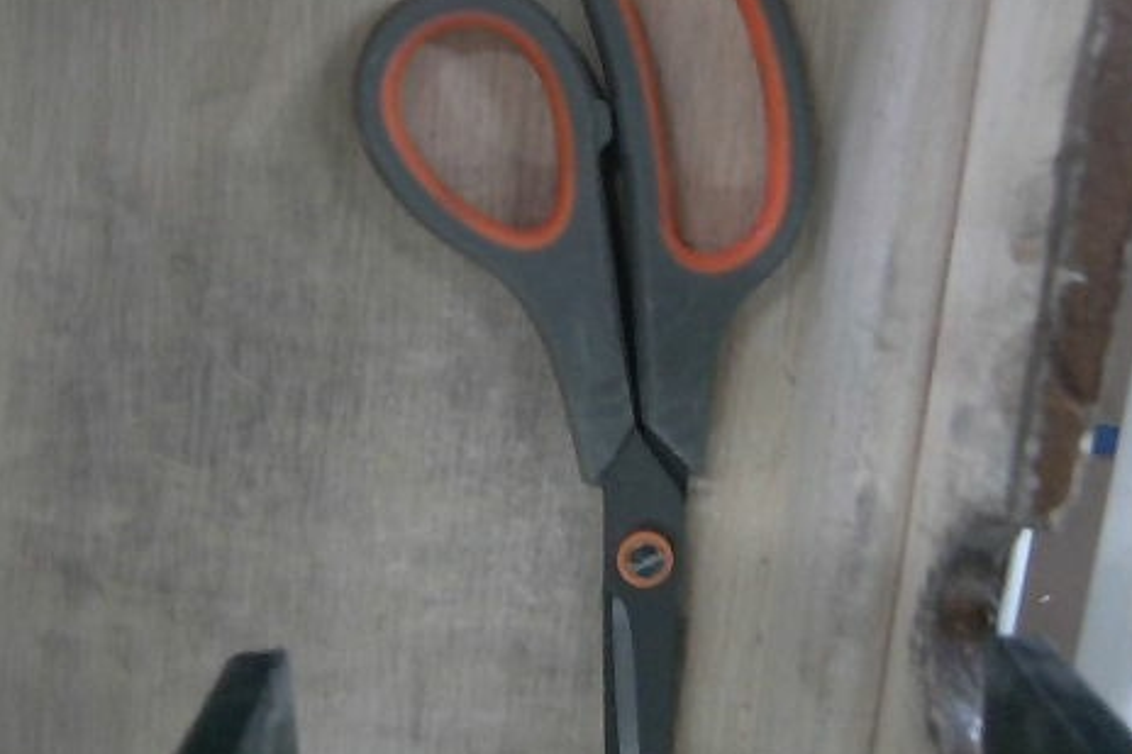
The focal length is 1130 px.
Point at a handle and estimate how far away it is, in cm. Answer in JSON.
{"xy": [691, 289], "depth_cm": 20.1}
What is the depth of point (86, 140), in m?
0.200
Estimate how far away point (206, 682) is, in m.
0.215
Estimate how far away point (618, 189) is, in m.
0.202
